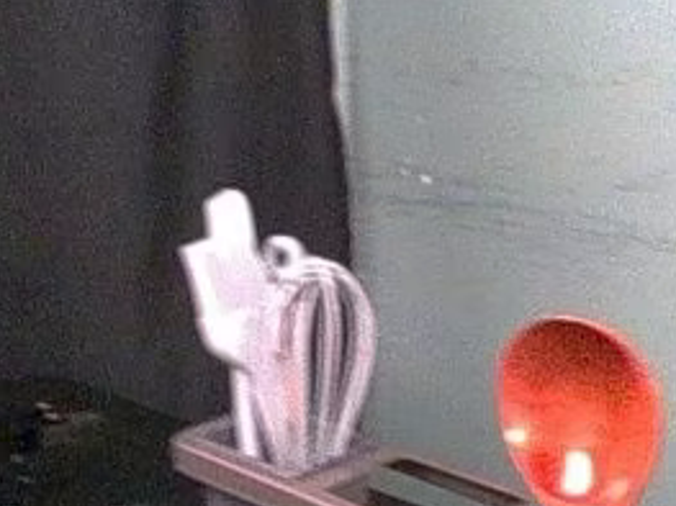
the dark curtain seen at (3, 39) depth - 35.5in
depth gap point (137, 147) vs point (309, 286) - 22.8in
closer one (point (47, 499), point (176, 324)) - Point (47, 499)
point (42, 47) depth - 36.2in
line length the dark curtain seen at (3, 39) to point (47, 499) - 20.8in
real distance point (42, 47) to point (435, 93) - 14.3in
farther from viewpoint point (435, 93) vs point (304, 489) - Point (435, 93)
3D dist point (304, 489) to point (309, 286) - 3.1in
